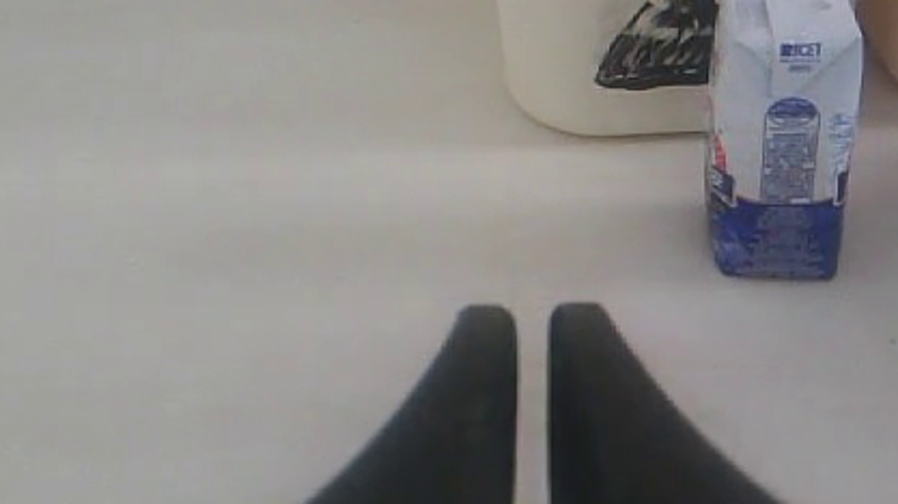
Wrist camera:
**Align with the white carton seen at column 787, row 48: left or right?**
Right

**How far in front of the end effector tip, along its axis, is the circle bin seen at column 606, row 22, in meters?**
Around 0.333m

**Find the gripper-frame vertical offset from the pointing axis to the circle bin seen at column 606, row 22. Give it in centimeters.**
4.0cm down

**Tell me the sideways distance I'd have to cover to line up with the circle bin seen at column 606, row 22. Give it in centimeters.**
2.7cm to the right

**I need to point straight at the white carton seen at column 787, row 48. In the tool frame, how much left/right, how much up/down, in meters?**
0.080m to the right / 0.023m down

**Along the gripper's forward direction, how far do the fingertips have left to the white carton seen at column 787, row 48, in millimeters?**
Around 233mm

